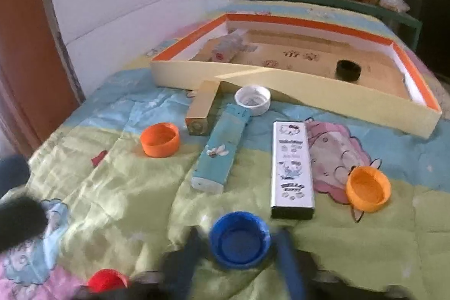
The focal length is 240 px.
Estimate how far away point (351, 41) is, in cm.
31.8
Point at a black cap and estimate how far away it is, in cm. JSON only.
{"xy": [348, 70], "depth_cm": 24.3}
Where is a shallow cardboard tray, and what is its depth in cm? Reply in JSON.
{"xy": [390, 112], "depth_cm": 17.5}
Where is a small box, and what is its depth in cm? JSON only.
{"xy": [226, 49], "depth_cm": 26.0}
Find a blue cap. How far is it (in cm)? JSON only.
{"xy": [239, 244], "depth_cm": 12.3}
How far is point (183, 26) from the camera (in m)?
0.443
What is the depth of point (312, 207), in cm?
12.7
